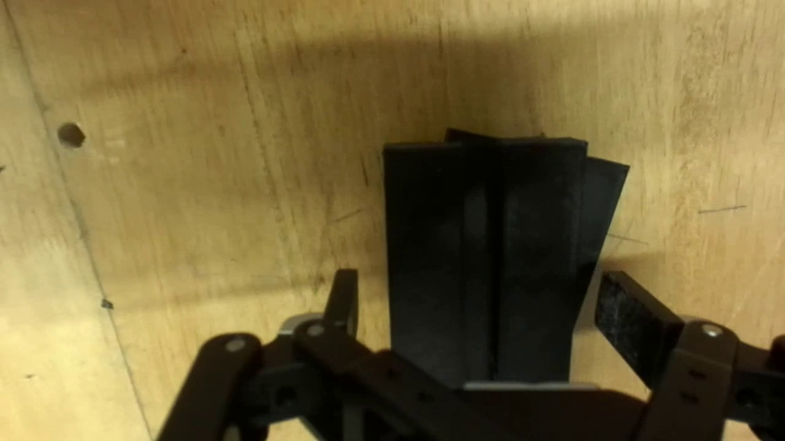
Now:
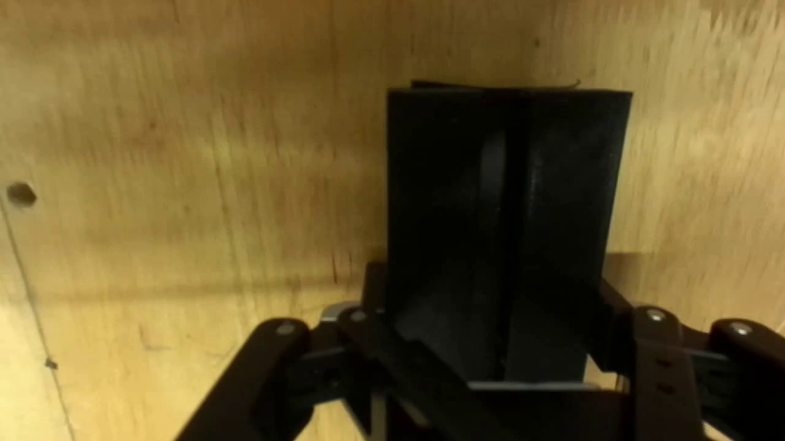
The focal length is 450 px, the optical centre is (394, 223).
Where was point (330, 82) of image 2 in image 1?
out of view
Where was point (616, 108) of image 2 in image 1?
moved
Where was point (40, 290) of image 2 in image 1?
[92, 228]
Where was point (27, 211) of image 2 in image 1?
[77, 150]
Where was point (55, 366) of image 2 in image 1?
[111, 306]
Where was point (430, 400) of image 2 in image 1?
on the gripper
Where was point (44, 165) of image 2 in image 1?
[89, 102]
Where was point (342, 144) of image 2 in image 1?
[358, 45]
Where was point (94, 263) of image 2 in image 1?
[140, 195]
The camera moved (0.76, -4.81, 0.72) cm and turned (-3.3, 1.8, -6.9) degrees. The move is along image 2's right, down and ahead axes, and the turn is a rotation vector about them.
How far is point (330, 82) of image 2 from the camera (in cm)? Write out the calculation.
Match in image 1: out of view, so can't triangulate
Estimated depth ≈ 14.3 cm
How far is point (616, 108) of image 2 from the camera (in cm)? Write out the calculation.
Match in image 1: it moved, so can't triangulate
Estimated depth ≈ 11.9 cm
